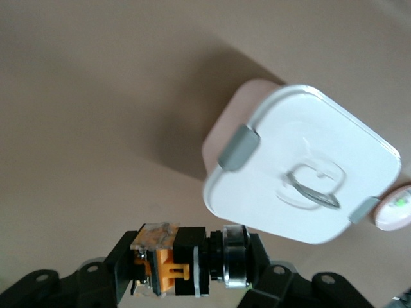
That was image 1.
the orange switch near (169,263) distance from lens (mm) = 128
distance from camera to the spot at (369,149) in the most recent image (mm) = 390
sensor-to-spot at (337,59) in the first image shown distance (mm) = 469
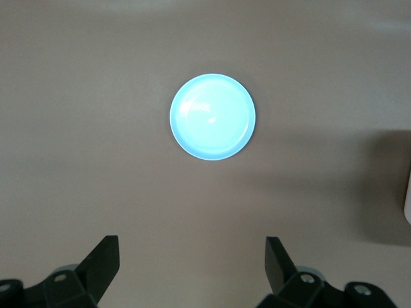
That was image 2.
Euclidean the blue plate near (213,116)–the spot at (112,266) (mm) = 438
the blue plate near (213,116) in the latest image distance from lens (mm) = 549
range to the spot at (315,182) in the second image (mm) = 555
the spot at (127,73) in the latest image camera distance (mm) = 559
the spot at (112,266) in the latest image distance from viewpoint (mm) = 143
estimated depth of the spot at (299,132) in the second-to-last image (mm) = 343
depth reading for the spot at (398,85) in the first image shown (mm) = 531
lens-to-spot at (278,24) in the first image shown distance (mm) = 410
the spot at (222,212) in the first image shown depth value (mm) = 391
